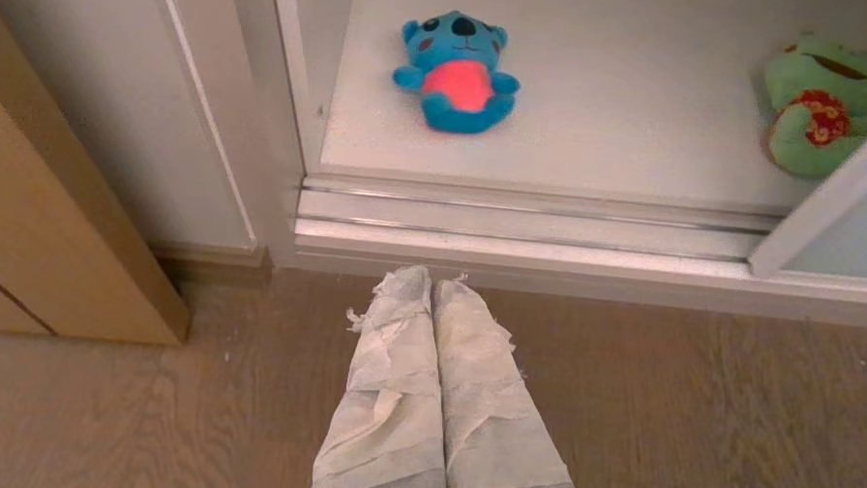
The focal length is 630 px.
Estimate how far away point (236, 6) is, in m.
0.470
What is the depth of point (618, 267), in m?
0.747
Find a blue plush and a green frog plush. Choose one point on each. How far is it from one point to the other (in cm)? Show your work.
Blue plush: at (453, 42), depth ≈ 76.7 cm
Green frog plush: at (822, 74), depth ≈ 74.1 cm
Gap across the image ≈ 44.0 cm
Depth gap = 76.7 - 74.1 = 2.6 cm
Distance = √(gap across the image² + depth gap²) = √(44.0² + 2.6²) = 44.1 cm
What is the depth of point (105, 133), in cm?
58.4
